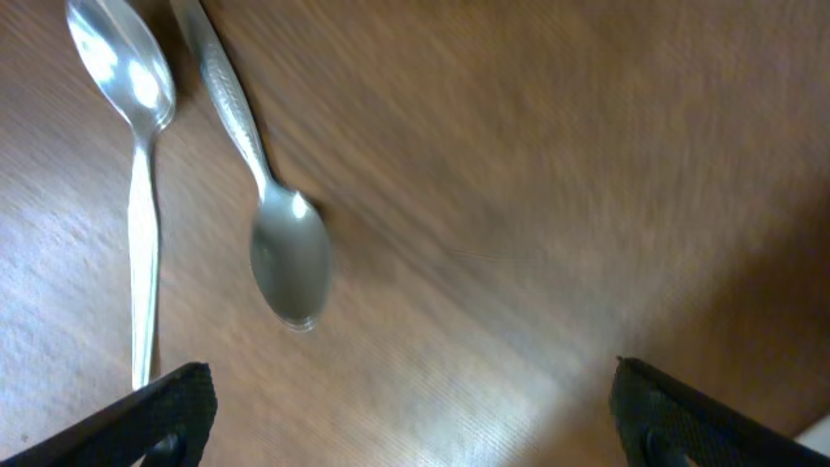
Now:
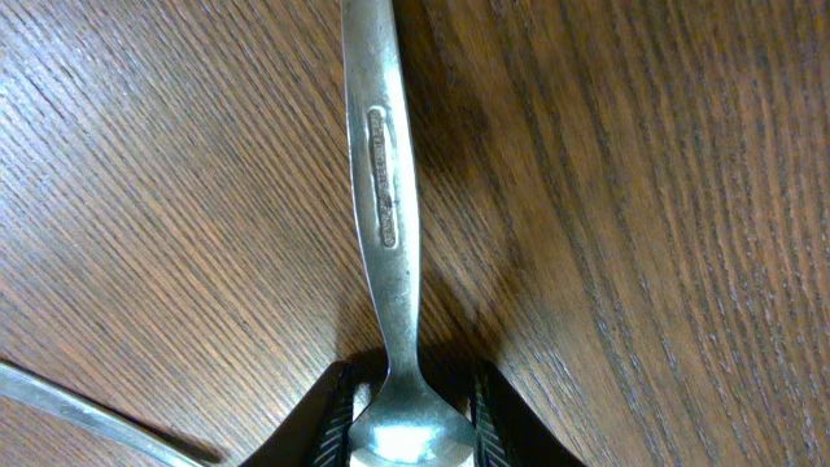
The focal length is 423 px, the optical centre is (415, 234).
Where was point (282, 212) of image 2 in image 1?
[95, 158]
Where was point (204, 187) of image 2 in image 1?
[51, 159]
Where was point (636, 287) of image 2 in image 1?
[304, 128]
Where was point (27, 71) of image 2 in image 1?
out of view
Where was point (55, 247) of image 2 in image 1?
out of view
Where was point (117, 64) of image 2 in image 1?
out of view
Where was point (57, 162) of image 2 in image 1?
out of view
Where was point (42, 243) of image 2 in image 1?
out of view
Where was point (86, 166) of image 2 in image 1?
out of view
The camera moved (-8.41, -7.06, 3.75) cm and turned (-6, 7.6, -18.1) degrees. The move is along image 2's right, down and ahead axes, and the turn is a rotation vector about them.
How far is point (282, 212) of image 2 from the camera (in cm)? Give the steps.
Same point in image 1: (95, 158)
Lens distortion: small
With the camera's turn undone = (95, 158) rotated by (6, -7.6, 18.1) degrees = (37, -22)
Parallax in x = 37 − 282 = -245 px
Pixels from centre = 37 − 415 = -378 px
Depth = (focal length × move right − pixels from centre × move ahead) / parallax = (423 × (-8.41) − (-378) × 3.75) / (-245) = (-3557.43 − (-1417.5)) / (-245) = -2139.93 / (-245) = 8.7 cm
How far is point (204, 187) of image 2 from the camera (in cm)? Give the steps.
Same point in image 1: (51, 159)
Lens distortion: small
With the camera's turn undone = (51, 159) rotated by (6, -7.6, 18.1) degrees = (-19, -42)
Parallax in y = -42 − 187 = -229 px
Pixels from centre = -42 − 234 = -276 px
Depth = (focal length × move down − pixels from centre × move ahead) / parallax = (423 × (-7.06) − (-276) × 3.75) / (-229) = (-2986.38 − (-1035)) / (-229) = -1951.38 / (-229) = 8.5 cm
